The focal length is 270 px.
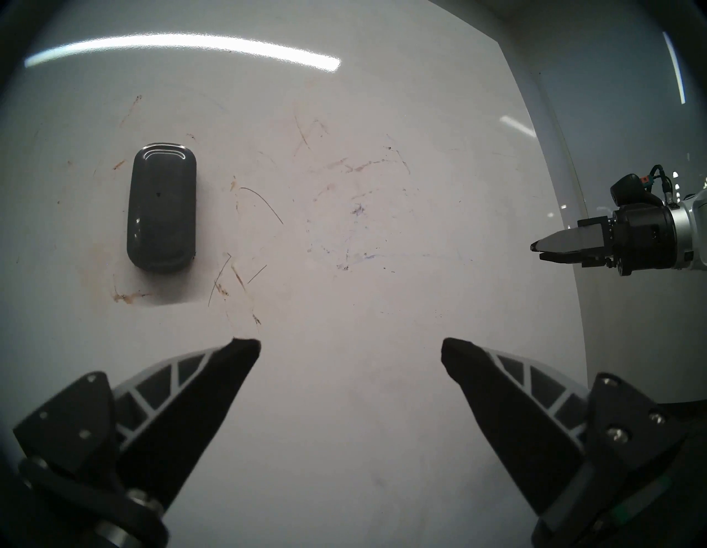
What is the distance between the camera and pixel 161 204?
0.739 ft

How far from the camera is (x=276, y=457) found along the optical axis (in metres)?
0.265

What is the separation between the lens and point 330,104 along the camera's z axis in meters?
0.363

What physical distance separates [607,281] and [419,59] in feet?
6.230

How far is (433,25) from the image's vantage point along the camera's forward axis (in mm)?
540

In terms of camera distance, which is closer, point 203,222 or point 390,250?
point 203,222

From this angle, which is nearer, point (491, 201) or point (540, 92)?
point (491, 201)

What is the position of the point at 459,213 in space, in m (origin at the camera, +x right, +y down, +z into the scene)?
(0.182, -0.105, 0.449)

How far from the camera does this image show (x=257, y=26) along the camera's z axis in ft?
1.078

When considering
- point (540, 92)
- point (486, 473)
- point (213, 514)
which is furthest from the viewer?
point (540, 92)

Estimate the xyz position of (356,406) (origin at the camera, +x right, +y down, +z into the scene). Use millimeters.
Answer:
(5, 158, 314)

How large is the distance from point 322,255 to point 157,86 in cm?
28.6

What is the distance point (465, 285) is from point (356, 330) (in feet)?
0.691

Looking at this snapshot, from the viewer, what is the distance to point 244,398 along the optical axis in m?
0.261

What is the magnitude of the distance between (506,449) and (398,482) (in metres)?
0.337

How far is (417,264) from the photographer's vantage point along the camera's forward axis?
389 millimetres

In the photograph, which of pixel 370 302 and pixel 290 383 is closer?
pixel 290 383

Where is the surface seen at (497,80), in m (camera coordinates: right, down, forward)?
(0.392, -0.528, 0.632)

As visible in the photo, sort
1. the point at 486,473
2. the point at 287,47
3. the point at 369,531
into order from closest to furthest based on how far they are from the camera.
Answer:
the point at 369,531 → the point at 287,47 → the point at 486,473

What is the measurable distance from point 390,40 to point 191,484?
0.733 meters

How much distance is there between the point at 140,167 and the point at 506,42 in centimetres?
259.5

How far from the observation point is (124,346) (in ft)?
0.720

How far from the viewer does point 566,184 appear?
1547 millimetres
